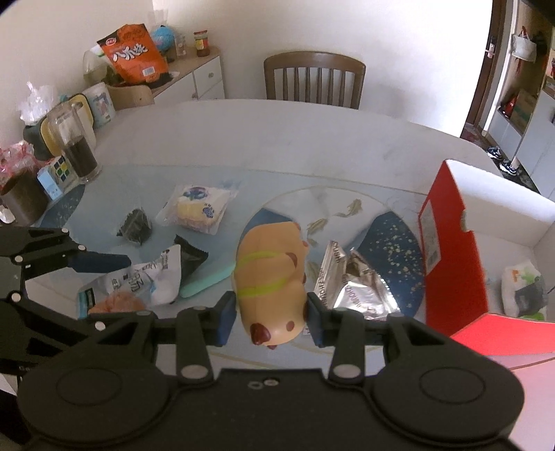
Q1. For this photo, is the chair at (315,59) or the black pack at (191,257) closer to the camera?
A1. The black pack is nearer the lens.

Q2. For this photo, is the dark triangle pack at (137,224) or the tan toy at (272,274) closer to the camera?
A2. The tan toy is nearer the lens.

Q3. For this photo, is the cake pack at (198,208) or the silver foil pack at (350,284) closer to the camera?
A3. The silver foil pack is nearer the lens.

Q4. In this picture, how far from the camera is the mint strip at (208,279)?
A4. 29.6 cm from the camera.

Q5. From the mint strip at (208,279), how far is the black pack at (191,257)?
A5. My estimate is 3.4 cm.

